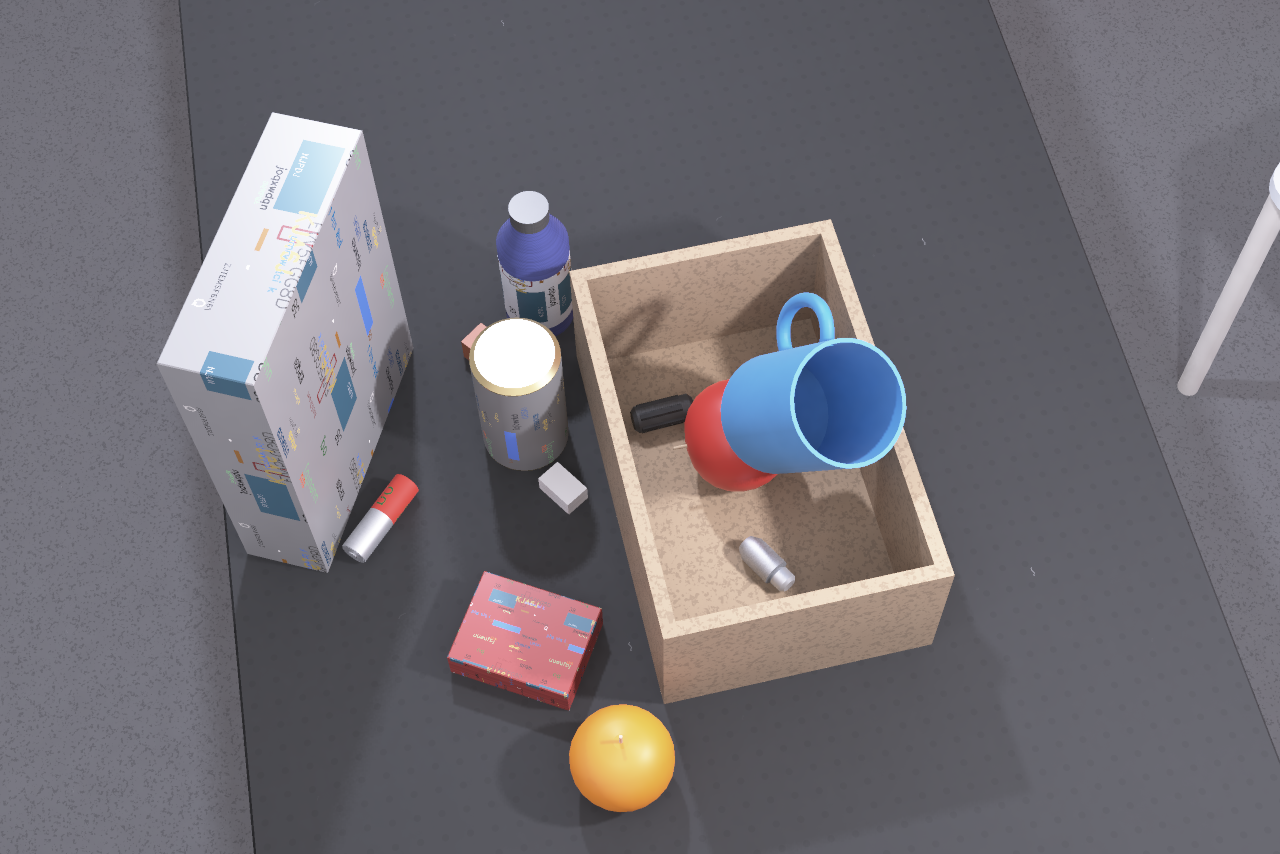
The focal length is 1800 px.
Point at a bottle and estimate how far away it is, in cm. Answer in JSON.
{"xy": [535, 263], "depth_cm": 134.8}
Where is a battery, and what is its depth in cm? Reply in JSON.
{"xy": [380, 518], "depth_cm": 133.8}
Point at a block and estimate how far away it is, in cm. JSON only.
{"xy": [563, 488], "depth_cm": 135.3}
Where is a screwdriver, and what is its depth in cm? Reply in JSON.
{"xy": [660, 413], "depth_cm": 137.4}
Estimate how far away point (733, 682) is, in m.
1.279
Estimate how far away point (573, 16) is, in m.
1.602
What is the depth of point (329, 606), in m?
1.326
